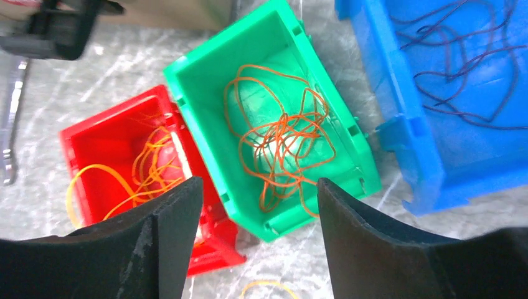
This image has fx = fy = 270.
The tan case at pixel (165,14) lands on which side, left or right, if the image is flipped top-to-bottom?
left

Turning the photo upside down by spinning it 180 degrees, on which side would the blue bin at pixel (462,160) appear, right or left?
left

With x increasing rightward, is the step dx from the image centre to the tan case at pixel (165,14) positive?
no

